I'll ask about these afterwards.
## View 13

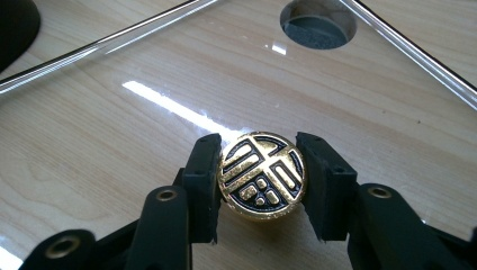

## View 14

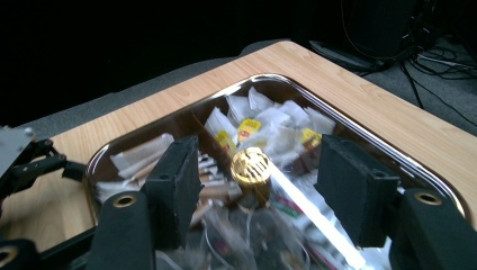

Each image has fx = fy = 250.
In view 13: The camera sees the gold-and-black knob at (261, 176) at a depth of 3.2 in.
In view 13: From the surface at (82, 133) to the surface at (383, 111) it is 6.4 in.
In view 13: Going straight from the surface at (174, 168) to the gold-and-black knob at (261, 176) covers 2.2 in.
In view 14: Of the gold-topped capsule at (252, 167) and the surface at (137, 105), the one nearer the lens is the gold-topped capsule at (252, 167).
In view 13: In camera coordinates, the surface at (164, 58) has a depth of 6.0 in.
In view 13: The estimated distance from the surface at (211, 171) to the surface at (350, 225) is 1.7 in.
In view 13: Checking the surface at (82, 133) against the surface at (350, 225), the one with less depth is the surface at (350, 225).
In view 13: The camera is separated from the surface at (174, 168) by 4.8 in.
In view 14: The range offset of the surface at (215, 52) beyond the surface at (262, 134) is 45.3 in.
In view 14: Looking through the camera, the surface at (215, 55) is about 56.0 in away.
